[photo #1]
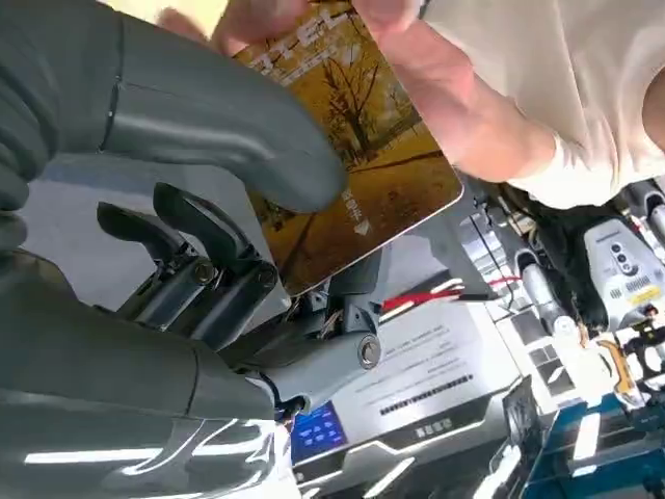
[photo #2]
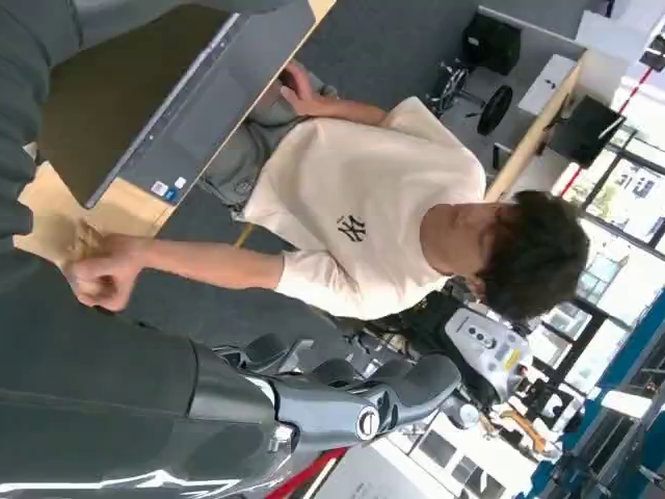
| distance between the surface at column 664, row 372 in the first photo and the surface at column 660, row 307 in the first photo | 0.8 feet |
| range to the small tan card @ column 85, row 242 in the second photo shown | 2.0 feet |
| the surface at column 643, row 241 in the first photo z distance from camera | 5.7 feet |
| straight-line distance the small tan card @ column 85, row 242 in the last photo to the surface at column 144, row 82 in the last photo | 1.2 feet |
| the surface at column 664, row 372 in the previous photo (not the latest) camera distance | 5.4 feet |
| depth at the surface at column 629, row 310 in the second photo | 18.2 feet |
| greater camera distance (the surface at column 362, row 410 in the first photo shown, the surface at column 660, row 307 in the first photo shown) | the surface at column 362, row 410 in the first photo shown |
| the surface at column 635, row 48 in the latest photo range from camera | 15.4 feet |
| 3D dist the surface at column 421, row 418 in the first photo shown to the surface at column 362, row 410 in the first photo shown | 3.6 feet |
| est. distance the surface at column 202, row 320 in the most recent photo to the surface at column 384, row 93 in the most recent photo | 5.3 feet |
